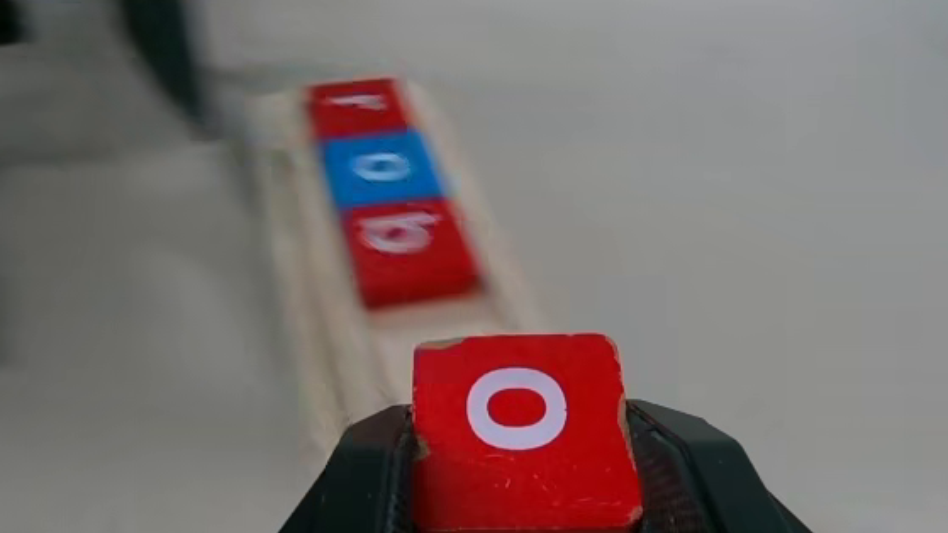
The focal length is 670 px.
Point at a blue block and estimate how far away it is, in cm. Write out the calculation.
Location: (387, 168)
Edges: (328, 177), (433, 162)
Apparent size = √((433 - 328)² + (177 - 162)²) = 106 px
True size ≈ 2.8 cm
Depth = focal length × true size / apparent size = 670 × 2.8 / 106 = 17.7 cm
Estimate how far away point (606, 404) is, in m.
0.092
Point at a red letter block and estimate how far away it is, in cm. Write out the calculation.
Location: (526, 462)
Edges: (421, 444), (628, 440)
Apparent size = √((628 - 421)² + (444 - 440)²) = 207 px
True size ≈ 2.8 cm
Depth = focal length × true size / apparent size = 670 × 2.8 / 207 = 9.1 cm
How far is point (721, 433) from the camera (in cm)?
8.0
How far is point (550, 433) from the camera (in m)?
0.090
